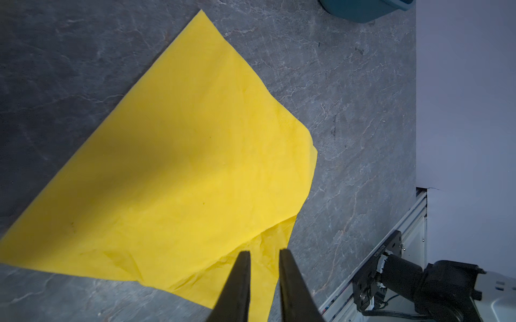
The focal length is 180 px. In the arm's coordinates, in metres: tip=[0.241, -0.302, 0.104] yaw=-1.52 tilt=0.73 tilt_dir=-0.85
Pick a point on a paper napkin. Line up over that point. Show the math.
Paper napkin: pixel (195, 156)
Going straight down, the gripper lands at: (204, 215)
Offset right in the image: about -0.007 m
Offset up in the image: about 0.050 m
Image right, in the arm's axes = (cos(yaw), sin(yaw)) = (cos(-1.52), sin(-1.52)) = (0.051, -0.999)
Image up, in the arm's axes = (-sin(yaw), cos(yaw)) = (0.999, 0.051)
Move = offset right * image right + offset up * image up = -0.007 * (0.051, -0.999) + 0.050 * (0.999, 0.051) = (0.050, 0.010) m
Target = tip + move = (0.241, -0.302) + (0.050, 0.010) = (0.291, -0.292) m
Length of the move = sqrt(0.050^2 + 0.010^2) = 0.051 m
Lined up before moving (within 0.02 m)? 0.051 >= 0.02, so no
